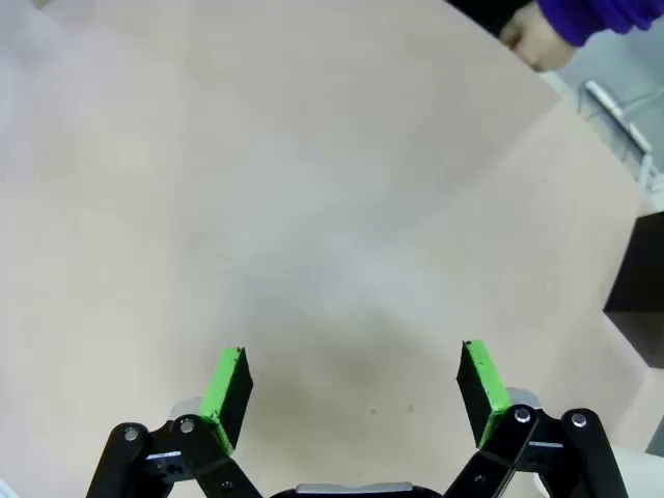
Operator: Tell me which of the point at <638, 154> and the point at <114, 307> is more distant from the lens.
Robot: point at <638, 154>
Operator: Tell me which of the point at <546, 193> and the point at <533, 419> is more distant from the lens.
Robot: point at <546, 193>
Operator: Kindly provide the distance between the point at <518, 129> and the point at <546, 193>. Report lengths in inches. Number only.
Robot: 2.3
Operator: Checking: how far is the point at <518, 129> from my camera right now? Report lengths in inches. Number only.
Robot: 11.1
